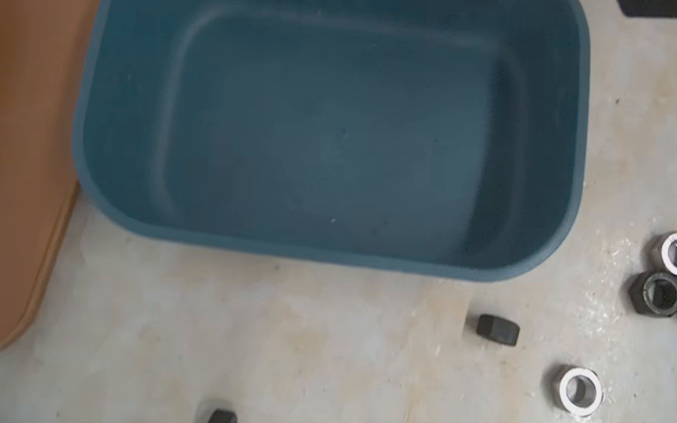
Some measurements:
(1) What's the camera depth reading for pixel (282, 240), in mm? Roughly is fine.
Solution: 296 millimeters
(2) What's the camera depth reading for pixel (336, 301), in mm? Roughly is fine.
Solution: 288 millimeters
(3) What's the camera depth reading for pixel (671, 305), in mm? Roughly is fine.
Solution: 270 millimeters
